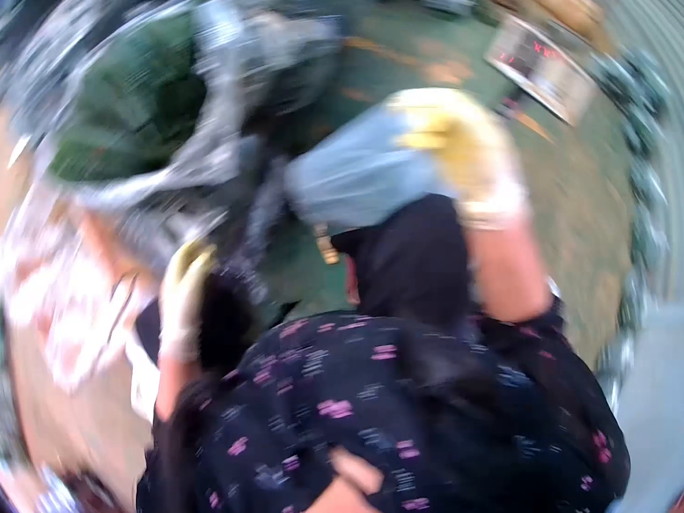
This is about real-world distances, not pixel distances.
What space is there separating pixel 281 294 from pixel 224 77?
63.6 centimetres

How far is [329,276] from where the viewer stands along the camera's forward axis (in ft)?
2.76

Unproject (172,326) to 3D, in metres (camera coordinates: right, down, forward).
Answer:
(-0.225, 0.095, 0.317)

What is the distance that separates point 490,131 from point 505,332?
217mm

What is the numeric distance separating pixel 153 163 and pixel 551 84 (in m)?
0.81

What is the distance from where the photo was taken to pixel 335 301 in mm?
825

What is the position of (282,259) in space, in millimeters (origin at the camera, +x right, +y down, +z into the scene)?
(-180, 10, 846)

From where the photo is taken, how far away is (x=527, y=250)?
0.24 meters

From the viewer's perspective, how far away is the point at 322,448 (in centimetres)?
15.1

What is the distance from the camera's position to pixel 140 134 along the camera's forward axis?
0.33 metres

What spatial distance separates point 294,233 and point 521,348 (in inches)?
28.03

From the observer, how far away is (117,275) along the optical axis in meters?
0.53

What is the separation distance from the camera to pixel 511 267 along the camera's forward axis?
0.833 feet

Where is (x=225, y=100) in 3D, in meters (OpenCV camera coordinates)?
(-0.189, -0.247, 0.370)

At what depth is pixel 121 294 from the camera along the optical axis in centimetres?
54.0

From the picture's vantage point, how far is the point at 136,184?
353 millimetres

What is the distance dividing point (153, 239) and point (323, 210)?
42.0cm
